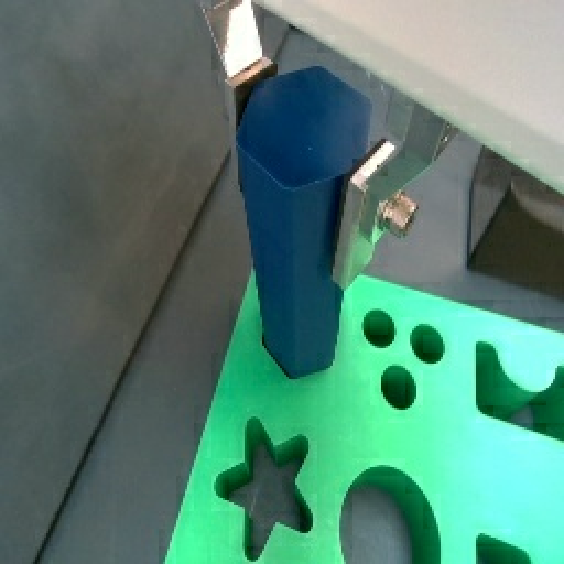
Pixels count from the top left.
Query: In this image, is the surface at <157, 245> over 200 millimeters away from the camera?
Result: yep
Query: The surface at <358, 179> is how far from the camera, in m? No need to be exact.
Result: 0.11 meters or so.
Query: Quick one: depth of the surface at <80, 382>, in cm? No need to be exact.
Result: I'd say 25 centimeters.
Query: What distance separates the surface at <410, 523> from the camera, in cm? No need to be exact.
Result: It's 21 centimeters away.
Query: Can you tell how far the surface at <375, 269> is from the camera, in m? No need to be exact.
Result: Somewhere near 0.31 meters.
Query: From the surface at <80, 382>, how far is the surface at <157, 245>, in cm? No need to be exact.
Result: About 10 centimeters apart.
